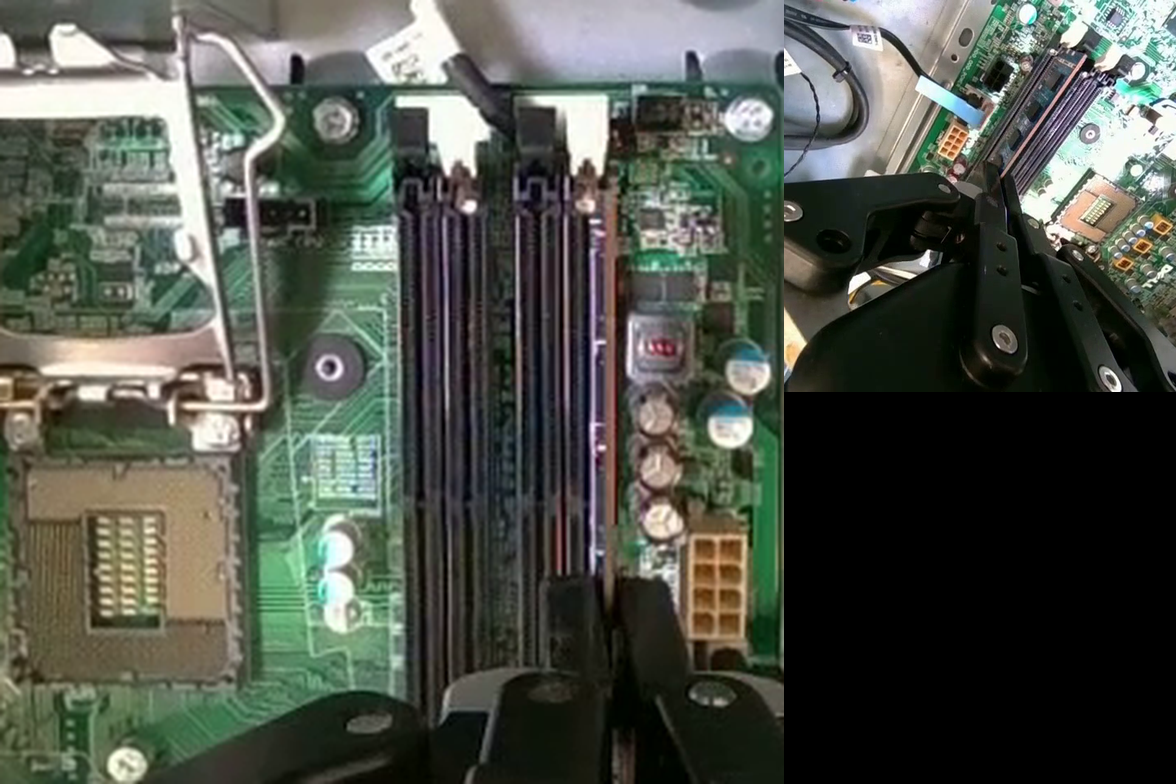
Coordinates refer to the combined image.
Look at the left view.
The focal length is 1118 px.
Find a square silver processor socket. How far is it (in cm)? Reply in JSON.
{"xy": [127, 562], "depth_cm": 20.0}
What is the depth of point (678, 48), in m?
0.203
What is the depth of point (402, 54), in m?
0.200
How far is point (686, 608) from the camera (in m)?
0.188
